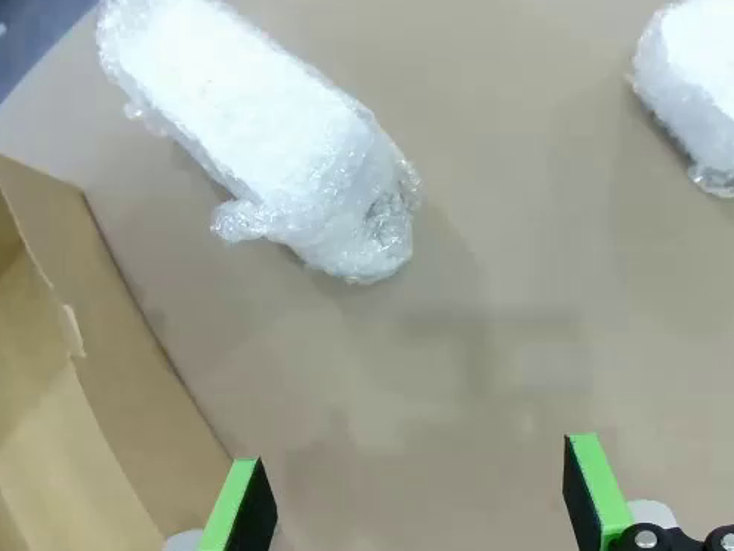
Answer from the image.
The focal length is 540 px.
Is the brown cardboard box at x=19, y=433 farther from the camera than point x=651, y=273? (yes/no) yes
Between the brown cardboard box at x=19, y=433 and point x=566, y=382, how far is it in inches? No need to be exact. approx. 13 inches
how far away is point x=697, y=239 from the camera in this shot
Give it in inches. No need to be exact. approx. 9 inches
From the camera's viewpoint, is point x=108, y=365 closer in than point x=499, y=45? (yes/no) yes
